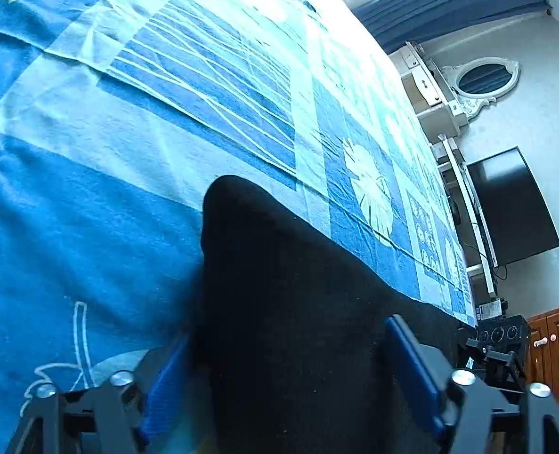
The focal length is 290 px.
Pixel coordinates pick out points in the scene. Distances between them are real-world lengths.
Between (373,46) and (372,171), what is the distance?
1.020m

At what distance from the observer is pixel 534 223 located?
133.7cm

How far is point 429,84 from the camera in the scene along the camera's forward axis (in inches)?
80.08

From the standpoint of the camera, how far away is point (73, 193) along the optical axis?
3.49 inches

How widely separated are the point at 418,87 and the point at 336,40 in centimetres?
209.3

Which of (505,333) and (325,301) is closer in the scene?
(325,301)

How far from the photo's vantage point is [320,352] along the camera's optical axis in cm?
9.9

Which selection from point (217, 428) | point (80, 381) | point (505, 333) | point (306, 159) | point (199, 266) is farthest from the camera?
point (505, 333)

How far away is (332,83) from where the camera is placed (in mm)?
369

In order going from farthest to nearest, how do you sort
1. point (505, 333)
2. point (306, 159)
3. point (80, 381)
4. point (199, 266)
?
point (505, 333) > point (306, 159) > point (199, 266) > point (80, 381)

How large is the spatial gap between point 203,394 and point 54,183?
101 millimetres

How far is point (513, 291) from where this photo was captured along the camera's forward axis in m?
1.491

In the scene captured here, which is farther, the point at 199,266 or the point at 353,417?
the point at 199,266

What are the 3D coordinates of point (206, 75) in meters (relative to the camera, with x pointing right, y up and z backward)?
(-0.049, 0.101, -0.169)

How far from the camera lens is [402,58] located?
236.0 centimetres

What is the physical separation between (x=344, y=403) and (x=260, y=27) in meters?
0.333

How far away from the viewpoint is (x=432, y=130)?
6.966 ft

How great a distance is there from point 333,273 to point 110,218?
3.61 inches

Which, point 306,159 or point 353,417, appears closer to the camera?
point 353,417

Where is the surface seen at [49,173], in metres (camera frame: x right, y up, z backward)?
(-0.087, 0.022, -0.083)

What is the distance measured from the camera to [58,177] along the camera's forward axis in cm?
8.5

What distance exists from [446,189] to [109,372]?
2245mm

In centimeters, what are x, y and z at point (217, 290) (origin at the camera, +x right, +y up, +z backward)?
(-2.3, -2.3, -10.4)
